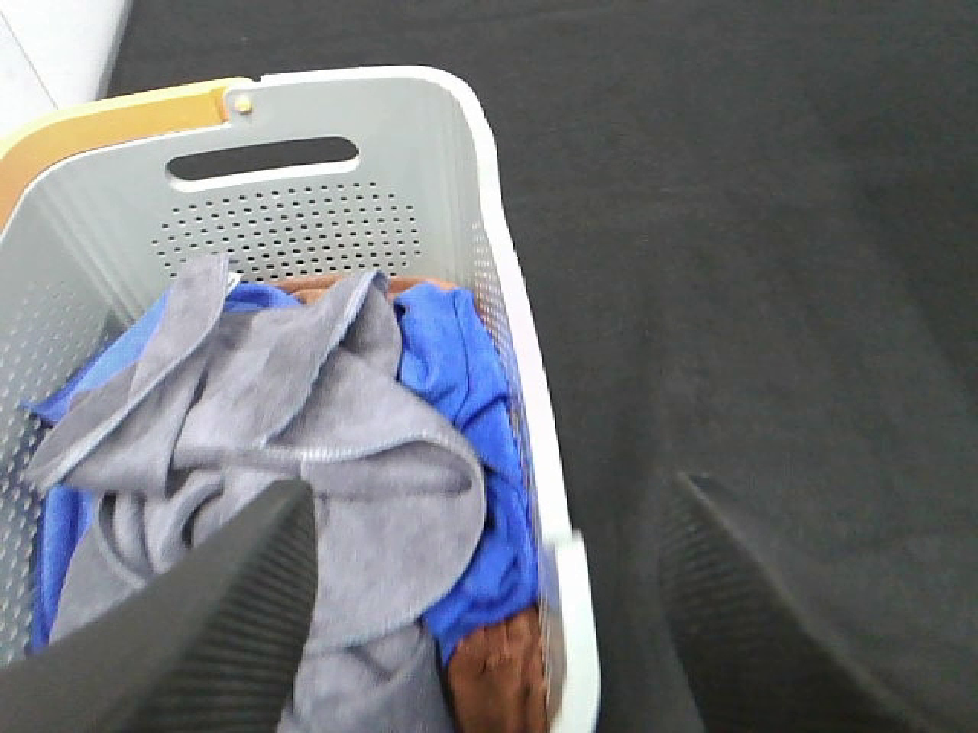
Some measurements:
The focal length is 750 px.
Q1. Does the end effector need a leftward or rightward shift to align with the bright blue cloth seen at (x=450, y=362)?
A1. Left

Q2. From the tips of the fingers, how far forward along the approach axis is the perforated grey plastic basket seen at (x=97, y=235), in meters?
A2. 0.356 m

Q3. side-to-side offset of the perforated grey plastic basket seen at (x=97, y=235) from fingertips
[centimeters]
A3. 23.2 cm to the left

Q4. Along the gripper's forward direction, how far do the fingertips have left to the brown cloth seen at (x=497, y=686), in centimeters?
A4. 16.5 cm

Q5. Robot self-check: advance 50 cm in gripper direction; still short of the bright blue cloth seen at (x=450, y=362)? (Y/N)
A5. N

